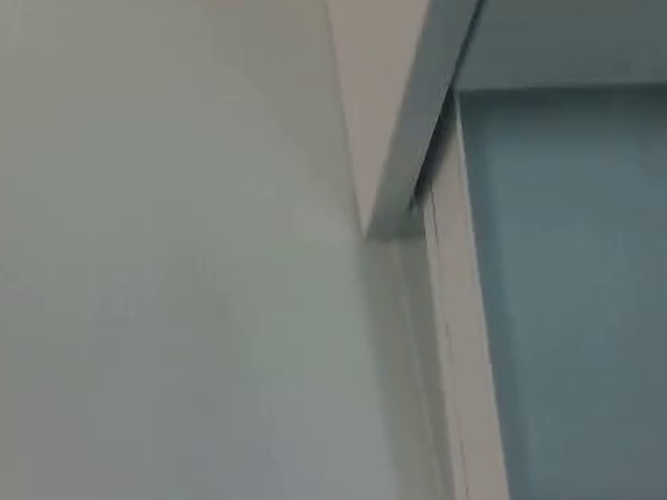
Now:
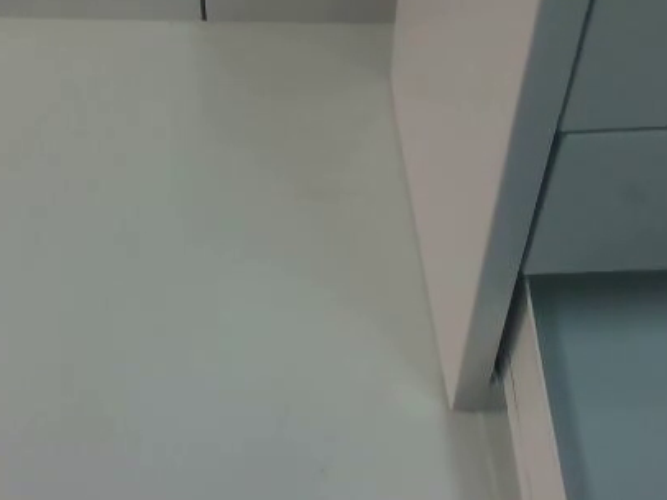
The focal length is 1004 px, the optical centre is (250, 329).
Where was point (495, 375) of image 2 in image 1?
[414, 201]
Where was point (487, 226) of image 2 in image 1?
[416, 32]
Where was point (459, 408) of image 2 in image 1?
[373, 237]
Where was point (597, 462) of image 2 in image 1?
[519, 296]
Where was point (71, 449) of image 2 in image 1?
out of view
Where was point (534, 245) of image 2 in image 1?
[470, 56]
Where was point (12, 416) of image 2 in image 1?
out of view
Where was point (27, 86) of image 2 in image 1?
out of view
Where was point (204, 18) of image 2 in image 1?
out of view
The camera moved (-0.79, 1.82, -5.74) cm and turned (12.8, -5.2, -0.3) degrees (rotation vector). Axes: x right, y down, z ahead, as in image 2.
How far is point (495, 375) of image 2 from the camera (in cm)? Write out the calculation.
Same point in image 1: (414, 201)
Lens distortion: small
Corrected for the turn = (414, 201) rotated by (-12.8, 5.2, 0.3) degrees = (509, 427)
Disparity in y = 427 - 375 = 52 px
Pixels from centre = 427 - 329 = 98 px
Depth = (focal length * move down - pixels from centre * move ahead) / disparity = (1004 * 1.82 - 98 * (-5.74)) / 52 = (1827.28 - (-562.52)) / 52 = 2389.8 / 52 = 46.0 cm
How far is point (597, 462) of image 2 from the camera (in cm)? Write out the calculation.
Same point in image 1: (519, 296)
Lens distortion: small
Corrected for the turn = (519, 296) rotated by (-12.8, 5.2, 0.3) degrees = (625, 527)
Disparity in y = 527 - 462 = 65 px
Pixels from centre = 527 - 329 = 198 px
Depth = (focal length * move down - pixels from centre * move ahead) / disparity = (1004 * 1.82 - 198 * (-5.74)) / 65 = (1827.28 - (-1136.52)) / 65 = 2963.8 / 65 = 45.6 cm
